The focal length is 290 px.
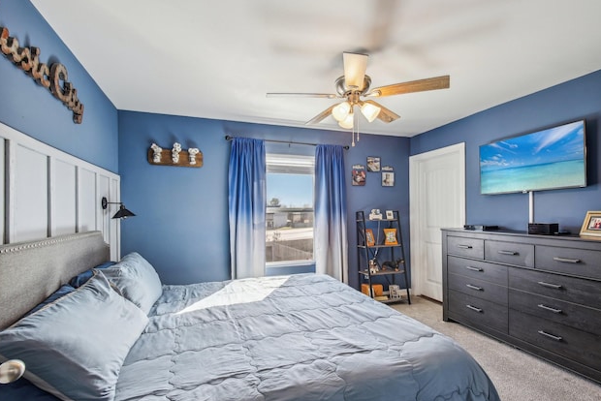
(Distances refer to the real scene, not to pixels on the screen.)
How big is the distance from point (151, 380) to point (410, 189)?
4158 millimetres

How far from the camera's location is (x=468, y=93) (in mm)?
2901

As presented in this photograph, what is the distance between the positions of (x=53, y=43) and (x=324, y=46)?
175cm

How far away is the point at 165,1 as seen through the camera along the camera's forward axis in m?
1.63

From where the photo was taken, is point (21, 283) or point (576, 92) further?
point (576, 92)

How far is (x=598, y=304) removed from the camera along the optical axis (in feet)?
6.98

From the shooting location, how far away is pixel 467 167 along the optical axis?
366 cm

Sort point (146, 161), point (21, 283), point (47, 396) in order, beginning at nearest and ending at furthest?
point (47, 396) → point (21, 283) → point (146, 161)

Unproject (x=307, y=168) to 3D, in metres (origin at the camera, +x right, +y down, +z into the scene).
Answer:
(0.11, -0.47, 4.18)

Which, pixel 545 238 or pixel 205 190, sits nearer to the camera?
pixel 545 238

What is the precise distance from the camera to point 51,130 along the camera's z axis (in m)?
1.84

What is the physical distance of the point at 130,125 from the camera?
3409mm

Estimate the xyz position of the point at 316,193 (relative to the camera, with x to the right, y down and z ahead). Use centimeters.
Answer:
(22, -10, 407)

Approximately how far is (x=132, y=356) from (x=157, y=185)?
238 centimetres

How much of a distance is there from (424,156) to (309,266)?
2363mm

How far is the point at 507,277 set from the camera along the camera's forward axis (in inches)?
110

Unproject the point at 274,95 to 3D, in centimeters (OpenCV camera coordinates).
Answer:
(-18, -76, 211)

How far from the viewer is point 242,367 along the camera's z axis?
139 cm

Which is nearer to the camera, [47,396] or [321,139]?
[47,396]

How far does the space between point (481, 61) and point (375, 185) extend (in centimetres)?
233

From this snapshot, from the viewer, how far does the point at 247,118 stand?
3.70 meters

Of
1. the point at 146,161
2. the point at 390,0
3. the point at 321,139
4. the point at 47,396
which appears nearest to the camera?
the point at 47,396

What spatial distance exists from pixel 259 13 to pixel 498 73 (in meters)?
2.07
